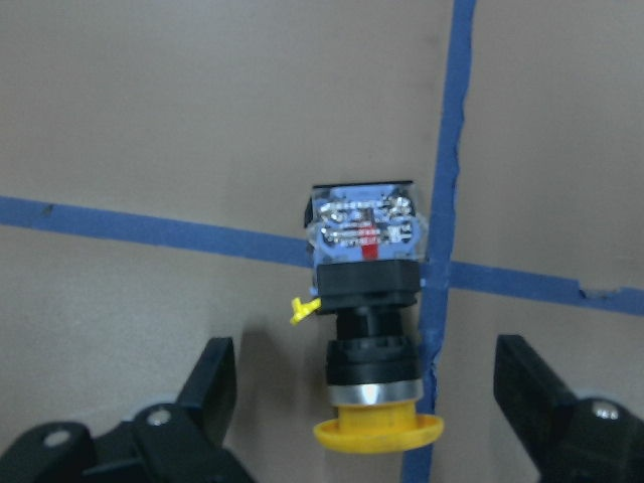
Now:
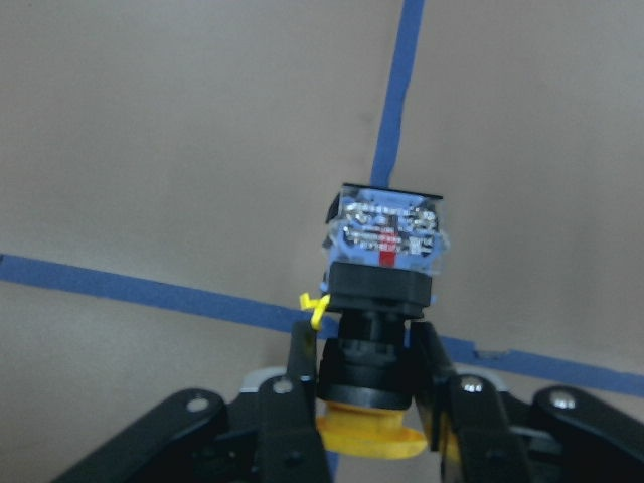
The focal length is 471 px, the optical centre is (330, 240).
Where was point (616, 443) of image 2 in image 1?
on the gripper
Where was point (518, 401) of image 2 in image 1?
on the gripper
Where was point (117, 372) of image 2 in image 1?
[180, 327]
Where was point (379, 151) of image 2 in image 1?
[451, 73]
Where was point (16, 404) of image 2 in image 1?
[74, 365]
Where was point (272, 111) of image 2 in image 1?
[329, 37]
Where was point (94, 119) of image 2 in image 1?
[139, 57]
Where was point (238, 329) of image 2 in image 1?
[311, 274]
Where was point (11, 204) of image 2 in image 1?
[58, 151]
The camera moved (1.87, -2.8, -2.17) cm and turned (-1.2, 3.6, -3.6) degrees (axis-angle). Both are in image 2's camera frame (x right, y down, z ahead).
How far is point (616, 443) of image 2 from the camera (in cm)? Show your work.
Match in image 1: it moves with the camera, so can't triangulate
Estimated depth ≈ 8.9 cm
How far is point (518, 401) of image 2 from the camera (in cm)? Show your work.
Match in image 1: it moves with the camera, so can't triangulate
Estimated depth ≈ 10.6 cm
